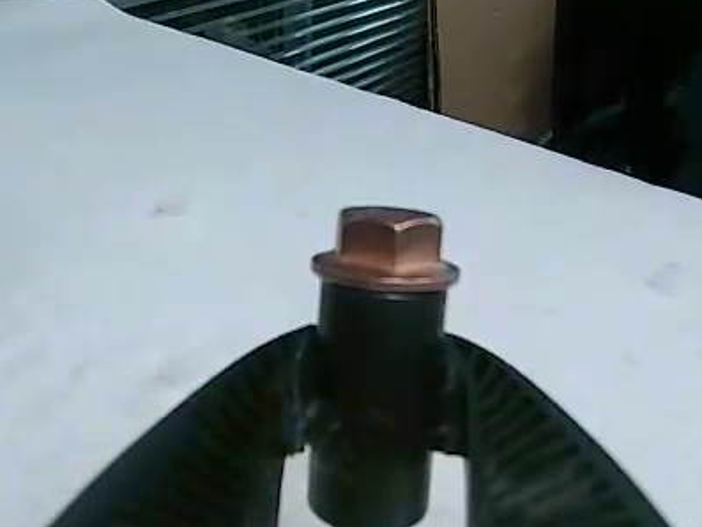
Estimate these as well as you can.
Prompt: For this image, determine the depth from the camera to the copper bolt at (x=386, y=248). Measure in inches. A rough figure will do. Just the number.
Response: 5

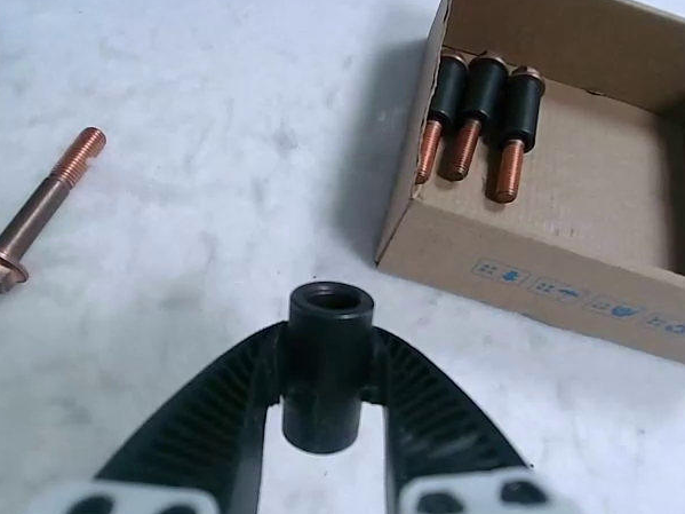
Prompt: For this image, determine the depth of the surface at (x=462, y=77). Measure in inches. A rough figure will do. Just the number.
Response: 10

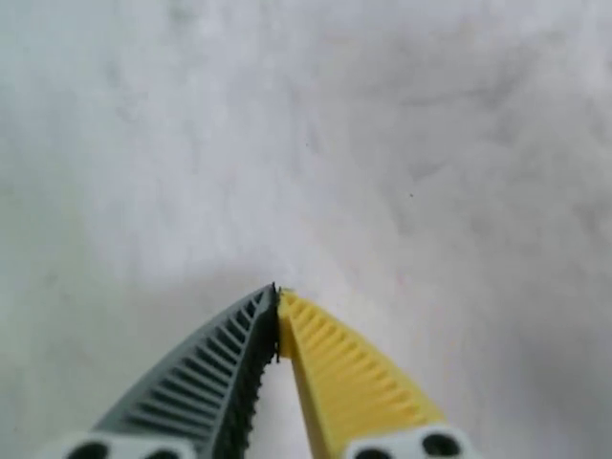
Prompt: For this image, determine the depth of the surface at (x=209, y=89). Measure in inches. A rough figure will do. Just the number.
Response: 6

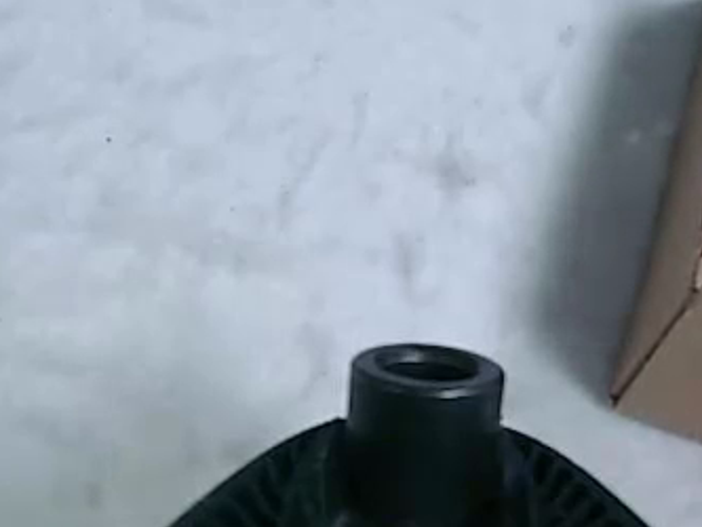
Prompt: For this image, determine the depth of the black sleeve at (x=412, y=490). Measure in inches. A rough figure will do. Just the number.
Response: 5

